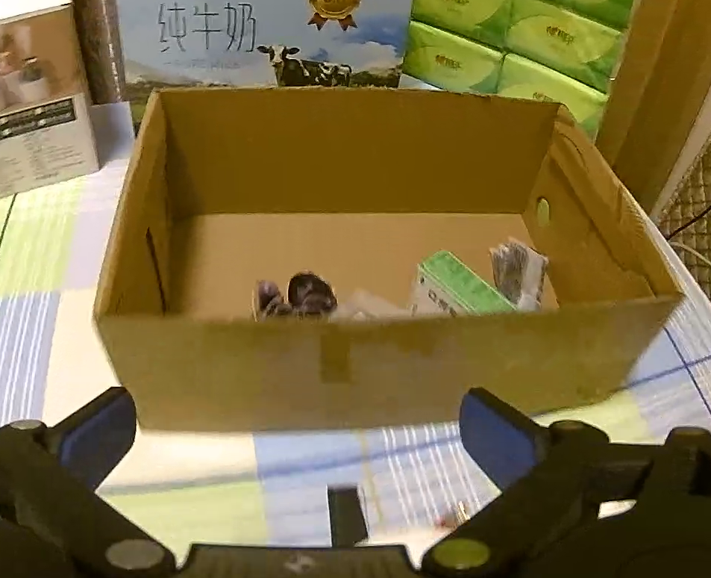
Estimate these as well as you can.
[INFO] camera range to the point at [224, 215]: 47.9 cm
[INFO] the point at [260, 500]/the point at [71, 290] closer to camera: the point at [260, 500]
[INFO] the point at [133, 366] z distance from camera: 27.7 cm
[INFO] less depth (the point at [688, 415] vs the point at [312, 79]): the point at [688, 415]
